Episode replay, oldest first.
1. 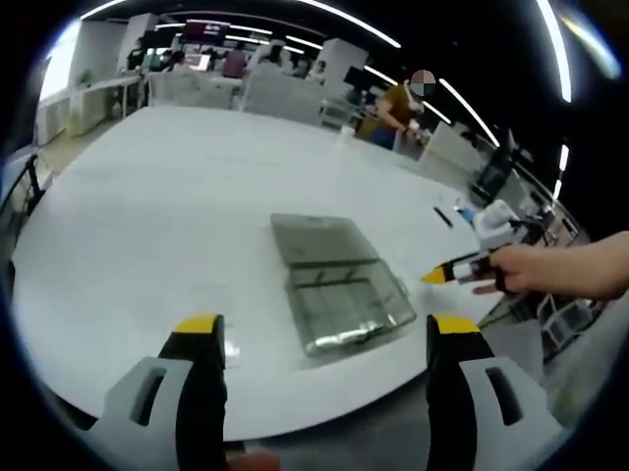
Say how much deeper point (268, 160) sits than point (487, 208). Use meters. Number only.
0.30
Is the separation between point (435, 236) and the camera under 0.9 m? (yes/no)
yes
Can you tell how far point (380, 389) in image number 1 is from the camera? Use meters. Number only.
0.21
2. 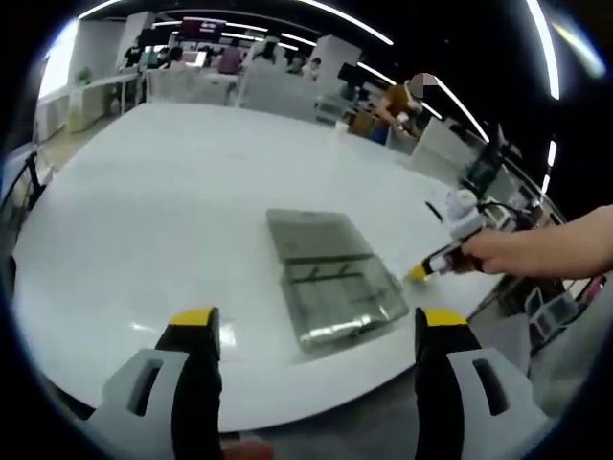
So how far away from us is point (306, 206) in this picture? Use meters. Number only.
0.45
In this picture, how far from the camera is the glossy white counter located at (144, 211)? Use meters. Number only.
0.27
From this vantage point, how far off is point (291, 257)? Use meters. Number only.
0.29
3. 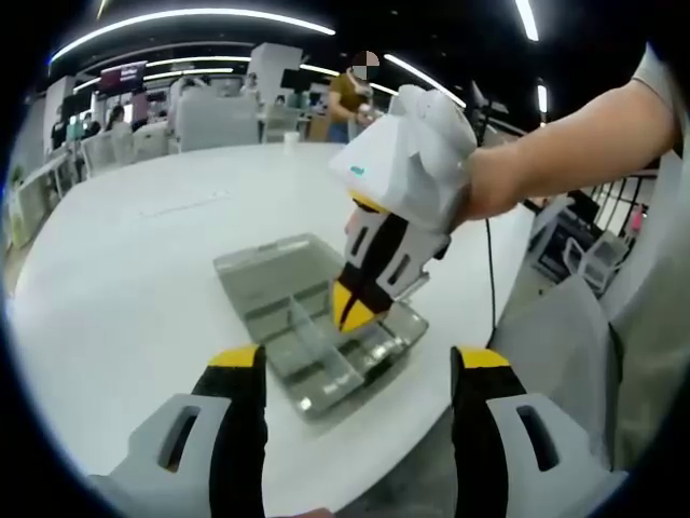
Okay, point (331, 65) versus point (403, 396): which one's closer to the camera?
point (403, 396)
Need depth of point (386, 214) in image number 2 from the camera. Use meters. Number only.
0.56
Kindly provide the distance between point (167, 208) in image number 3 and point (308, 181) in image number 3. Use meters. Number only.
0.41
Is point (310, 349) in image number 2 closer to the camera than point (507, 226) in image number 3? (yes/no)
yes
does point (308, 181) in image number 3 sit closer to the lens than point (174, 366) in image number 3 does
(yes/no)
no
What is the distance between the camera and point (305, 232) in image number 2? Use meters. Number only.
0.35
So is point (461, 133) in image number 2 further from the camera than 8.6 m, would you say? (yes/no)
no
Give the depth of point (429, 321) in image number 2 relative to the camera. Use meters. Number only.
0.09
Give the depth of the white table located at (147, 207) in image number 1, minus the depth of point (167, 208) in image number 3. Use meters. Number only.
-0.10
